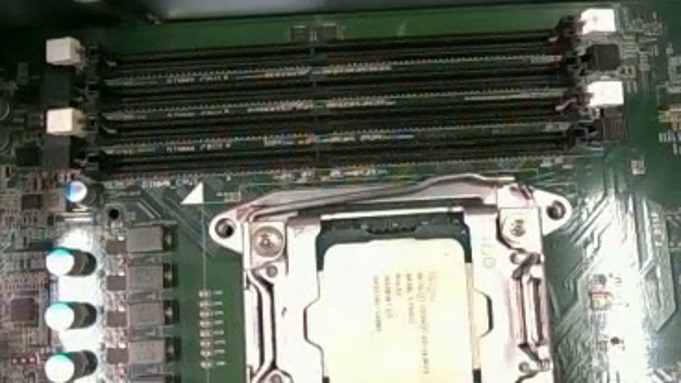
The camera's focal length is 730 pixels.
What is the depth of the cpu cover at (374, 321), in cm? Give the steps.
Physical size ~ 8.3 cm
Opposite edges: (246, 333), (548, 307)
Apparent size = sqrt((548 - 246)**2 + (333 - 307)**2) = 303 px
Depth = focal length * physical size / apparent size = 730 * 8.3 / 303 = 20.0 cm
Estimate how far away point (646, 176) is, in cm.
21.1
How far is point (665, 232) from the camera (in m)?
0.208
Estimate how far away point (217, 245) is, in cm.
20.8
